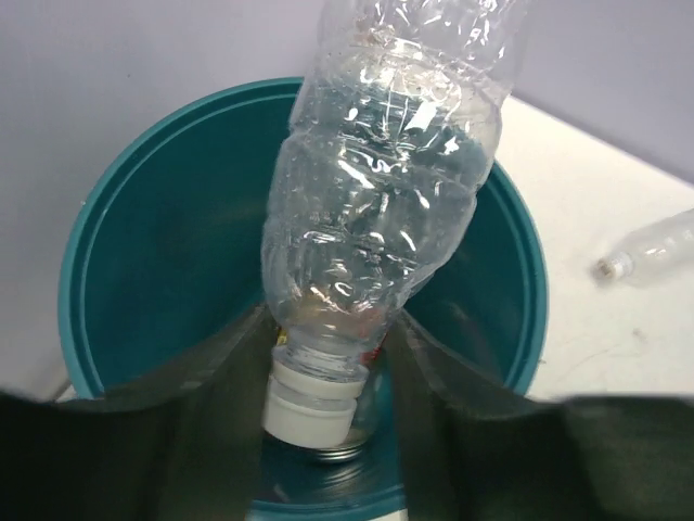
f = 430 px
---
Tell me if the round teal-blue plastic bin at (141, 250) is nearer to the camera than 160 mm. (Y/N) N.
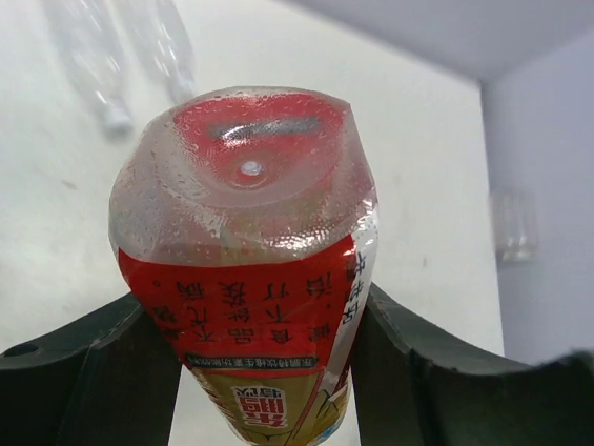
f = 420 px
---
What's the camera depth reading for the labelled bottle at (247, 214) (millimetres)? 83 mm.
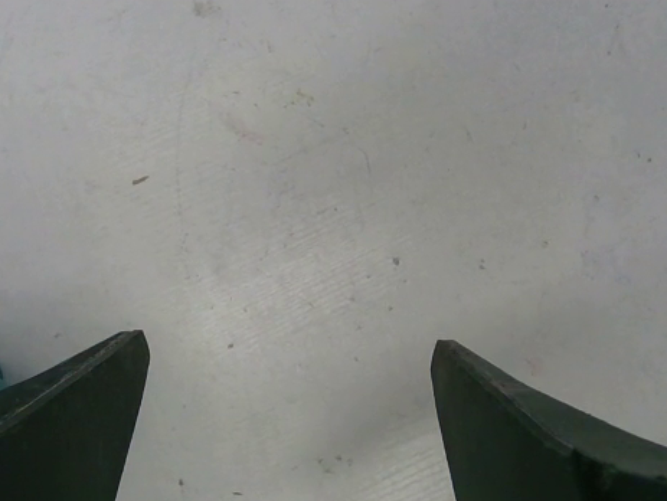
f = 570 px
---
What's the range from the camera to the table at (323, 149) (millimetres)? 383 mm.
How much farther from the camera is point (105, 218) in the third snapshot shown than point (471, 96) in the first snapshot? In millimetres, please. 242 mm.
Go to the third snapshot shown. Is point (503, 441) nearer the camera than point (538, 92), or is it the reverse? Point (503, 441).
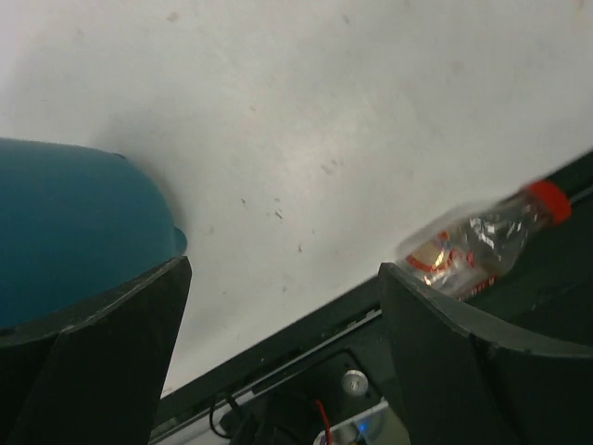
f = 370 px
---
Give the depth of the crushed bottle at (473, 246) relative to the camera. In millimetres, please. 307 mm.
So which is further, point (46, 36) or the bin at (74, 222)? Point (46, 36).
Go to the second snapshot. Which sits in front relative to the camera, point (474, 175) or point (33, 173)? Point (33, 173).
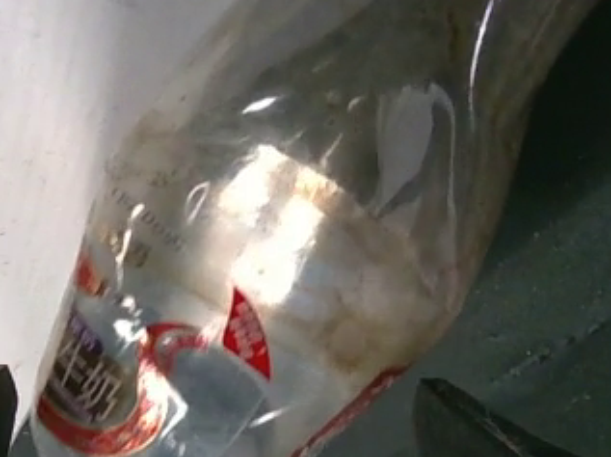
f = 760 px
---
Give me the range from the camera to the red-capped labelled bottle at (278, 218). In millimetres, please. 108 mm.
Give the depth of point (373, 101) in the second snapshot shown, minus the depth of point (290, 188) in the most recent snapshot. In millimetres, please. 587 mm.
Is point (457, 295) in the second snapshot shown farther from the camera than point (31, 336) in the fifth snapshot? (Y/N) Y.
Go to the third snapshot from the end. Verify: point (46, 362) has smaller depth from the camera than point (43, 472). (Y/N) N.
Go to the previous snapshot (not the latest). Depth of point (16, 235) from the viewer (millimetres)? 228 mm.
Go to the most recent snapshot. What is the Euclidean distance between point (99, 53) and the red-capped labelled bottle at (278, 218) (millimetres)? 51 mm.
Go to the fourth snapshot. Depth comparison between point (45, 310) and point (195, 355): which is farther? Point (195, 355).
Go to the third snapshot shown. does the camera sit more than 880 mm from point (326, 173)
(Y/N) N.
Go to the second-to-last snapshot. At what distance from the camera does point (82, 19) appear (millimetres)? 408 mm.
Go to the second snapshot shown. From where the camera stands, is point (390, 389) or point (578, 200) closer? Point (390, 389).
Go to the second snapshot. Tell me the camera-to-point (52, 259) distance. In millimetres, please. 411 mm.
